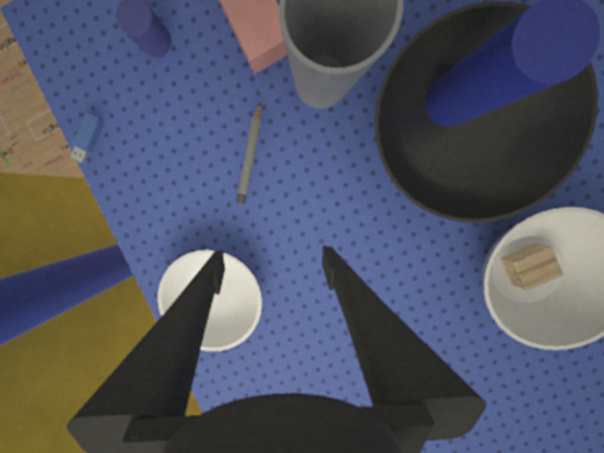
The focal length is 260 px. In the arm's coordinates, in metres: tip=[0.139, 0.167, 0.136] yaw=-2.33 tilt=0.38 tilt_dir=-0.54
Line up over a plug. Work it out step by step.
Plug: at (86, 137)
Going straight down, the gripper lands at: (280, 235)
Offset right in the picture: about -0.176 m
Offset up in the picture: about 0.099 m
Picture right, in the arm's axes = (cos(yaw), sin(yaw)) = (cos(-2.33), sin(-2.33)) = (-0.688, -0.725)
Picture up, in the arm's axes = (-sin(yaw), cos(yaw)) = (0.725, -0.688)
Move = offset right * picture right + offset up * picture up = -0.176 * (-0.688, -0.725) + 0.099 * (0.725, -0.688) = (0.193, 0.059) m
New position = tip + move = (0.139, 0.167) + (0.193, 0.059) = (0.332, 0.226) m
Distance to move = sqrt(0.193^2 + 0.059^2) = 0.202 m
Lined up before moving (within 0.02 m)? 0.202 >= 0.02, so no
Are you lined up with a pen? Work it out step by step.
Pen: at (249, 156)
Going straight down, the gripper lands at: (280, 235)
Offset right in the picture: about -0.025 m
Offset up in the picture: about 0.076 m
Picture right, in the arm's axes = (cos(yaw), sin(yaw)) = (cos(-2.33), sin(-2.33)) = (-0.688, -0.725)
Picture up, in the arm's axes = (-sin(yaw), cos(yaw)) = (0.725, -0.688)
Move = offset right * picture right + offset up * picture up = -0.025 * (-0.688, -0.725) + 0.076 * (0.725, -0.688) = (0.072, -0.034) m
New position = tip + move = (0.139, 0.167) + (0.072, -0.034) = (0.211, 0.133) m
Distance to move = sqrt(0.072^2 + (-0.034)^2) = 0.080 m
Lined up (within 0.02 m)? 0.080 >= 0.02, so no
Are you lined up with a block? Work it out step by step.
Block: at (249, 10)
Going straight down, the gripper lands at: (280, 235)
Offset right in the picture: about -0.016 m
Offset up in the picture: about 0.187 m
Picture right, in the arm's axes = (cos(yaw), sin(yaw)) = (cos(-2.33), sin(-2.33)) = (-0.688, -0.725)
Picture up, in the arm's axes = (-sin(yaw), cos(yaw)) = (0.725, -0.688)
Move = offset right * picture right + offset up * picture up = -0.016 * (-0.688, -0.725) + 0.187 * (0.725, -0.688) = (0.147, -0.117) m
New position = tip + move = (0.139, 0.167) + (0.147, -0.117) = (0.286, 0.050) m
Distance to move = sqrt(0.147^2 + (-0.117)^2) = 0.188 m
Lined up (within 0.02 m)? 0.188 >= 0.02, so no
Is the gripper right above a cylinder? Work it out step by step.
Cylinder: at (517, 60)
Going straight down, the gripper lands at: (280, 235)
Offset right in the picture: about 0.133 m
Offset up in the picture: about 0.105 m
Picture right, in the arm's axes = (cos(yaw), sin(yaw)) = (cos(-2.33), sin(-2.33)) = (-0.688, -0.725)
Picture up, in the arm's axes = (-sin(yaw), cos(yaw)) = (0.725, -0.688)
Move = offset right * picture right + offset up * picture up = 0.133 * (-0.688, -0.725) + 0.105 * (0.725, -0.688) = (-0.015, -0.169) m
New position = tip + move = (0.139, 0.167) + (-0.015, -0.169) = (0.124, -0.002) m
Distance to move = sqrt((-0.015)^2 + (-0.169)^2) = 0.170 m
Lined up (within 0.02 m)? 0.170 >= 0.02, so no
